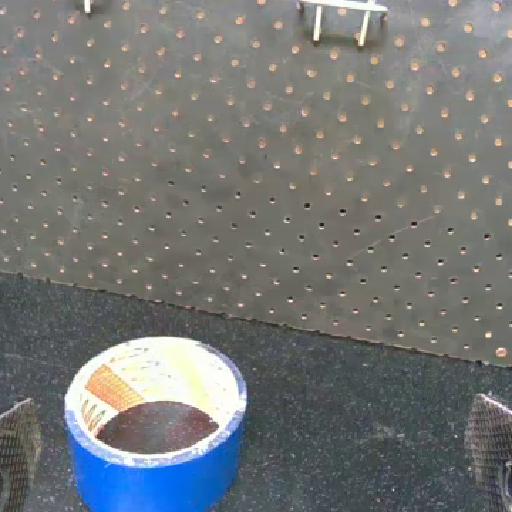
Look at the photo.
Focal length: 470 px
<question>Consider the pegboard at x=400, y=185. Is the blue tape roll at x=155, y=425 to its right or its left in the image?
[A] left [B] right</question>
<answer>[A]</answer>
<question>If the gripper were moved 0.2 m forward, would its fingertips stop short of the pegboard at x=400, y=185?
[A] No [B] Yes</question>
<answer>[B]</answer>
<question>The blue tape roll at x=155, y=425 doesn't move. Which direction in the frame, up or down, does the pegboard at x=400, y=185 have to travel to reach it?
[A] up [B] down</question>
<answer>[B]</answer>
